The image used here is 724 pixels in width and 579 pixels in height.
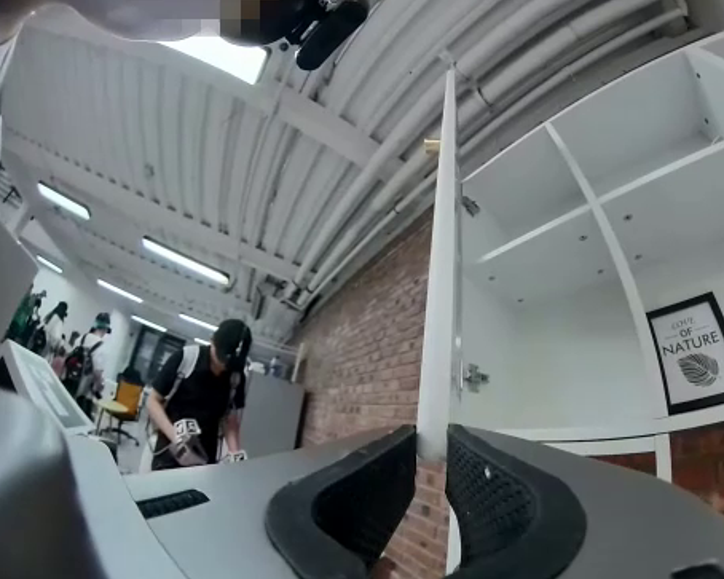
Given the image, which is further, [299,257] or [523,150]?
[299,257]

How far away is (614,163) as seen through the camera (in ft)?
1.176

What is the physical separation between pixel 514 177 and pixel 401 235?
1.145 m

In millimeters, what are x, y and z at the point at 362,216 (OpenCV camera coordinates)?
(-5, -489, 1616)

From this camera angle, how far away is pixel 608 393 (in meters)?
0.267

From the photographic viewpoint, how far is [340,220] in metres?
1.686

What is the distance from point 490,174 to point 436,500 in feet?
3.260

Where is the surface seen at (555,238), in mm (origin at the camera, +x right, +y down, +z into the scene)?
(315, -94, 316)

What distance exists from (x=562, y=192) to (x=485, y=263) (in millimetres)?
370

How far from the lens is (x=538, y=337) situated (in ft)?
1.476

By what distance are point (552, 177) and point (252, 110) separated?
1.880 m

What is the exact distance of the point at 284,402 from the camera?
1985 mm

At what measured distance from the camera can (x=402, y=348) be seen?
109.5 cm

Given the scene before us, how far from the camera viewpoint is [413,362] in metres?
0.978

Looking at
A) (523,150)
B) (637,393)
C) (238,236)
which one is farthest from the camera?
(238,236)

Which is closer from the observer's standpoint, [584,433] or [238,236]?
[584,433]

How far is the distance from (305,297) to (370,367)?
5.493 feet

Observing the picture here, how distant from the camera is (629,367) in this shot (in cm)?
25.0

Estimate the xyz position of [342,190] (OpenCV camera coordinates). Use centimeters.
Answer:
(-18.0, -79.3, 193.6)

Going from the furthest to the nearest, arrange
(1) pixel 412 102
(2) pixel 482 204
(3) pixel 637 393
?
(1) pixel 412 102
(2) pixel 482 204
(3) pixel 637 393

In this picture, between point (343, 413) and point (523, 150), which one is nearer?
point (523, 150)

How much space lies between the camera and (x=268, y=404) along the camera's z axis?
1.928 m

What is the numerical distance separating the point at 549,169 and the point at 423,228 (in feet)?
3.123
